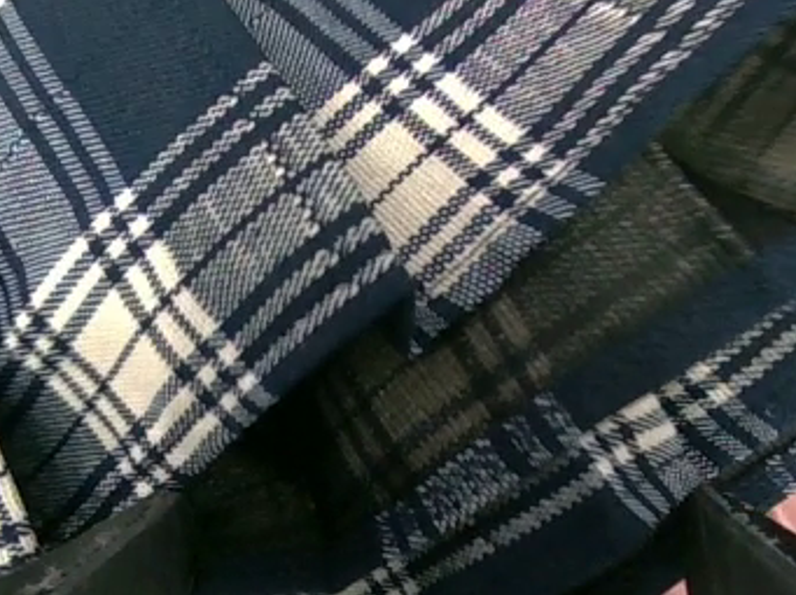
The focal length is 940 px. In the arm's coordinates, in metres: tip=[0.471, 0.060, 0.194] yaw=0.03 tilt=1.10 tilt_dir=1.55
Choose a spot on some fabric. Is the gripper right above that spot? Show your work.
Fabric: at (3, 260)
Spot straight below the gripper: (431, 503)
Gap right in the image ≈ -0.069 m
Gap up in the image ≈ 0.038 m
Image right, in the arm's axes = (cos(yaw), sin(yaw)) = (cos(0.03), sin(0.03)) = (1.000, 0.030)
Image up, in the arm's axes = (-sin(yaw), cos(yaw)) = (-0.030, 1.000)
Move = gap right × image right + gap up × image up = -0.069 × (1.000, 0.030) + 0.038 × (-0.030, 1.000) = (-0.070, 0.036) m
Target = tip + move = (0.471, 0.060) + (-0.070, 0.036) = (0.401, 0.096) m
Distance to move = √((-0.070)² + 0.036²) = 0.079 m
Lined up (within 0.02 m)? 0.079 ≥ 0.02, so no
